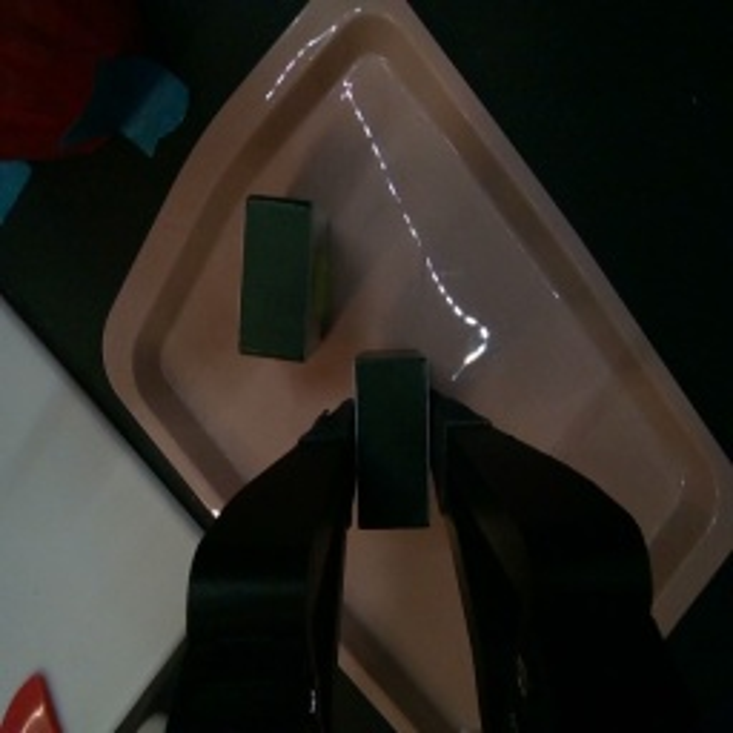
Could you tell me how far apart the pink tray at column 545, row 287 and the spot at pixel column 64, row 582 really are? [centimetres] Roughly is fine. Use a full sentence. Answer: As the crow flies, the pink tray at column 545, row 287 to the spot at pixel column 64, row 582 is 21 cm.
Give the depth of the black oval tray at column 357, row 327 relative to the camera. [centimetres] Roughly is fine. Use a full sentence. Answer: There isn't a black oval tray in this view.
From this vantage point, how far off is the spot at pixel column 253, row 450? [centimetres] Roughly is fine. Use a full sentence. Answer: The z-distance from the camera to the spot at pixel column 253, row 450 is 18 cm.
